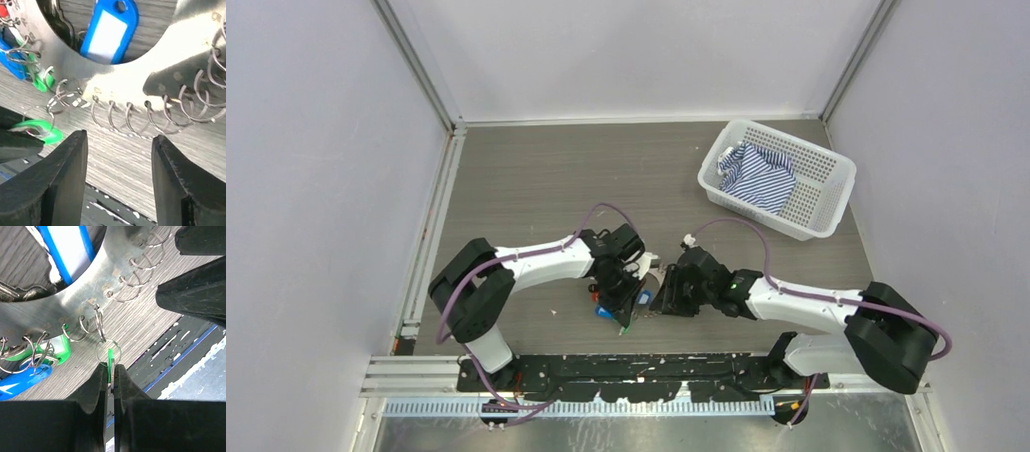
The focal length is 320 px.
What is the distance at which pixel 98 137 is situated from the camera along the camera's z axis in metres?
0.212

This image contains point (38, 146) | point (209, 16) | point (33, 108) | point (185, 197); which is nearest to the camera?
point (185, 197)

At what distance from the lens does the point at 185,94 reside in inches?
5.66

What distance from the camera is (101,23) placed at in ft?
0.507

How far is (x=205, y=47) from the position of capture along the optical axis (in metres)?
0.127

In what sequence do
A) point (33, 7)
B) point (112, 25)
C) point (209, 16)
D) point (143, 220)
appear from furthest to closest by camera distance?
point (143, 220), point (33, 7), point (112, 25), point (209, 16)

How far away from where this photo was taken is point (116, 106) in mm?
180

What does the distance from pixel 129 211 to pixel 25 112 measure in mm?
112

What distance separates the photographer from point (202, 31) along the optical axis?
125 mm

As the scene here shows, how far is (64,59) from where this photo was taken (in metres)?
0.183

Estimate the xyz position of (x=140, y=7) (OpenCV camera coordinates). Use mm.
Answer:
(13, -47, 143)

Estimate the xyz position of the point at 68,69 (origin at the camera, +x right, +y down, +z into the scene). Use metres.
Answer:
(-0.025, -0.025, 0.186)

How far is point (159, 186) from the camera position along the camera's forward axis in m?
0.108

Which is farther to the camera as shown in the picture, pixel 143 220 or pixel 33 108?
pixel 33 108

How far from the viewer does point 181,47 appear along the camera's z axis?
0.134 meters

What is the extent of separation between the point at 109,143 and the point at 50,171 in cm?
11.2

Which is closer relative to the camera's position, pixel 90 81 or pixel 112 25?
pixel 112 25

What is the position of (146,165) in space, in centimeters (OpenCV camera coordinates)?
(2.1, 3.2, 19.5)

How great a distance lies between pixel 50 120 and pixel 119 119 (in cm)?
7.2

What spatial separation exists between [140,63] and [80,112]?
0.072 metres

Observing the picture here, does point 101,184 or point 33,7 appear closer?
point 33,7

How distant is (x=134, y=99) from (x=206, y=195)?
94 mm

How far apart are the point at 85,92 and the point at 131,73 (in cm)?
3.9
